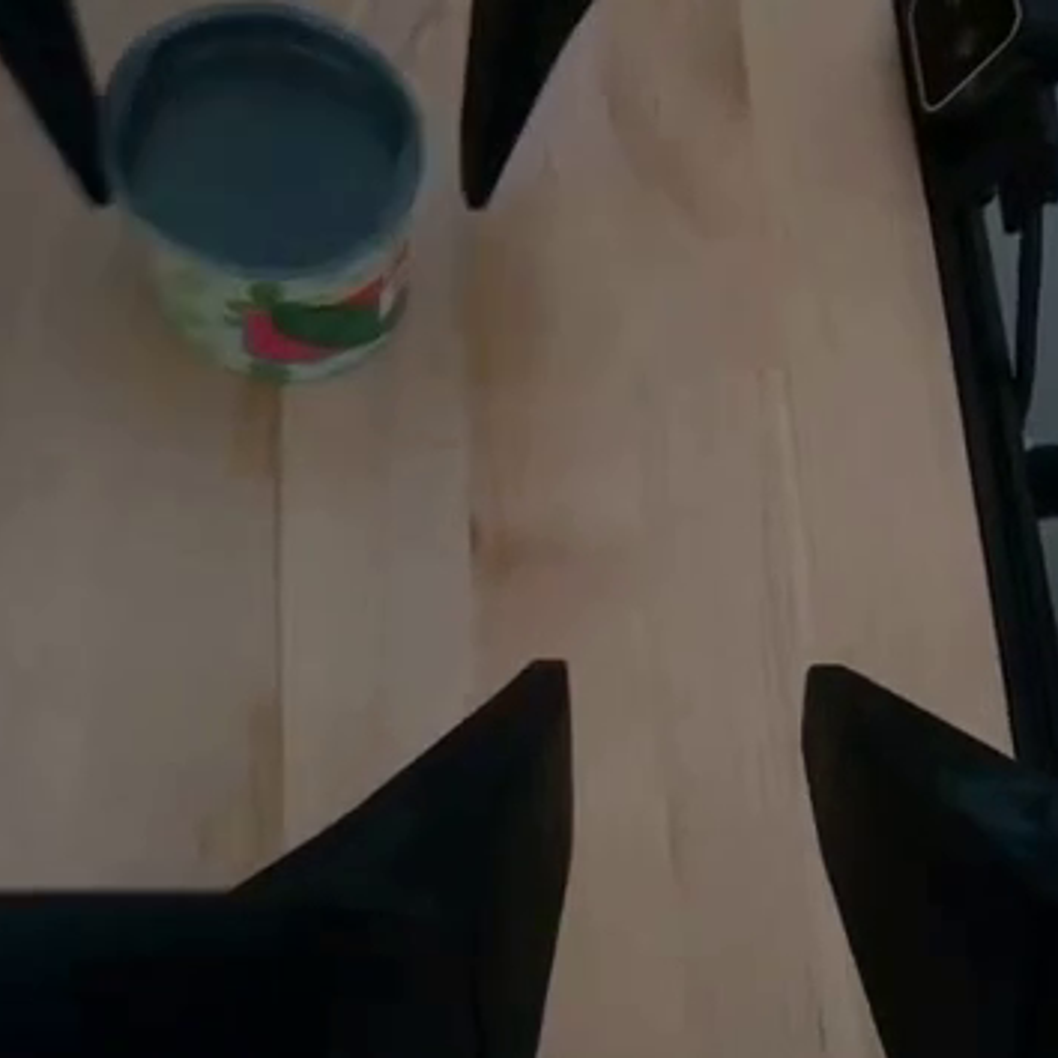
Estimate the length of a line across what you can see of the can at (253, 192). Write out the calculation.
True size ~ 5.9 cm
Edges: (118, 192), (416, 192)
Size in pixels = 416 - 118 = 298 px
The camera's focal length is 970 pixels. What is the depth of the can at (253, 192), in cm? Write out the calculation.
Depth = focal length * true size / size in pixels = 970 * 5.9 / 298 = 19.2 cm
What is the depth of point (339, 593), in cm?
23.8
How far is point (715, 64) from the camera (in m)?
0.300
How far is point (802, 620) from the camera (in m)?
0.268
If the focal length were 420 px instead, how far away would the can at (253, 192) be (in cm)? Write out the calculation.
Depth = focal length * true size / size in pixels = 420 * 5.9 / 298 = 8.3 cm
